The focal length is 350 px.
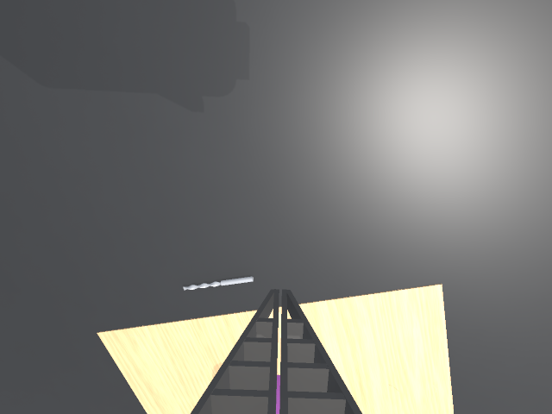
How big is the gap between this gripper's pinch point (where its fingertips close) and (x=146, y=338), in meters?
0.229

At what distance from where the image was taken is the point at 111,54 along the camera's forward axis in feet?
0.649

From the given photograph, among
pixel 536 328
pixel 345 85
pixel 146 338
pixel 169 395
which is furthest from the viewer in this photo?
pixel 169 395

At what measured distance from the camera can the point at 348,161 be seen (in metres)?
0.210

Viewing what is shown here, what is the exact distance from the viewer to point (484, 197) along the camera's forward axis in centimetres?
21.1

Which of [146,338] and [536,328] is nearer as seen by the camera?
[536,328]

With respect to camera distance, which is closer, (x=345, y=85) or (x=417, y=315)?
(x=345, y=85)

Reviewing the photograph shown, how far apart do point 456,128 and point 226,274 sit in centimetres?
17.9

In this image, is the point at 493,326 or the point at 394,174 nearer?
the point at 394,174

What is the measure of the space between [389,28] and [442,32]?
2.7 centimetres

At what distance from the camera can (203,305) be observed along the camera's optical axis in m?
0.272

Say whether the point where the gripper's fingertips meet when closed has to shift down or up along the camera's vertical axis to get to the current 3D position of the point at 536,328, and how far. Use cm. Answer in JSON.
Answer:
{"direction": "down", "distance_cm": 5.9}

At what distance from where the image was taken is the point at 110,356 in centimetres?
30.9

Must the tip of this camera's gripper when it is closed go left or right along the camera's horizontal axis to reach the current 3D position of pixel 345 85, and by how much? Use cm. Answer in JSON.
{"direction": "right", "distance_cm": 3.7}

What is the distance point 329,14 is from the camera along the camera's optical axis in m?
0.178

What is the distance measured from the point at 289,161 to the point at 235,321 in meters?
0.139

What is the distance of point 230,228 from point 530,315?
220mm

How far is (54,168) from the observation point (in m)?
0.233

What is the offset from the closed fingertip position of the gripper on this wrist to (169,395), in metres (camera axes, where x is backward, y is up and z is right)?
(-0.212, -0.147, -0.101)

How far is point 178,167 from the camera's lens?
22.3 cm

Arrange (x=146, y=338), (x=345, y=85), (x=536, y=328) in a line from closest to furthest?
(x=345, y=85)
(x=536, y=328)
(x=146, y=338)

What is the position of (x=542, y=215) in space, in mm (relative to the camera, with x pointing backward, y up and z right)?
(-212, -5, 164)

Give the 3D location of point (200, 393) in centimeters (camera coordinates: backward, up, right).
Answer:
(-31.6, -17.1, -6.9)

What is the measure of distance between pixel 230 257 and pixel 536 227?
7.87 inches

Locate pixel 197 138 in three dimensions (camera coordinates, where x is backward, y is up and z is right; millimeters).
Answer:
(-214, 42, -48)

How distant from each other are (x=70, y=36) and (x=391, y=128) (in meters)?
0.190

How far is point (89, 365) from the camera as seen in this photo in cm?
31.7
